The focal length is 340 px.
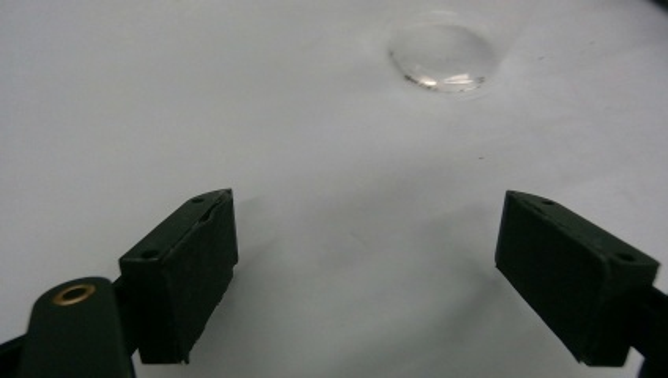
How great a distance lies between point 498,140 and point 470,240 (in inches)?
1.79

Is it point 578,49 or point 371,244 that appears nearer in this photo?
point 371,244

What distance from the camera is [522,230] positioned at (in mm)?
81

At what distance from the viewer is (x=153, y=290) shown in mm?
62

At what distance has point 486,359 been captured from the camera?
0.312 feet

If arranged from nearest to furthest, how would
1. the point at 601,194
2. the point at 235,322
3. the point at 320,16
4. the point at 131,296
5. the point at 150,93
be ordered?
the point at 131,296 → the point at 235,322 → the point at 601,194 → the point at 150,93 → the point at 320,16

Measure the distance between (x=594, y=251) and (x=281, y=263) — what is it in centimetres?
8.1

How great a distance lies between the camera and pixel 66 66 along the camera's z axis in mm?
154

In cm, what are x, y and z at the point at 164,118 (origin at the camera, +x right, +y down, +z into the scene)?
(-6.9, -2.9, 13.9)

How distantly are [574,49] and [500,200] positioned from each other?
3.82 inches

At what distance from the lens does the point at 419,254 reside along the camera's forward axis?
110 millimetres

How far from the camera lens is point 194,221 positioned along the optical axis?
75 mm

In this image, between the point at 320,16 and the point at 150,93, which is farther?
the point at 320,16

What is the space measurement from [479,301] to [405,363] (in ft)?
0.10

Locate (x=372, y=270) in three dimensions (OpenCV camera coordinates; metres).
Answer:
(0.012, 0.025, 0.108)

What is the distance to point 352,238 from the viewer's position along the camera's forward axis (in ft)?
0.37

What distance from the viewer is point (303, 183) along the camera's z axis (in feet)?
0.41

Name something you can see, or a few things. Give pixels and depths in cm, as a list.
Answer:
- cup [446,54]: 15.7 cm
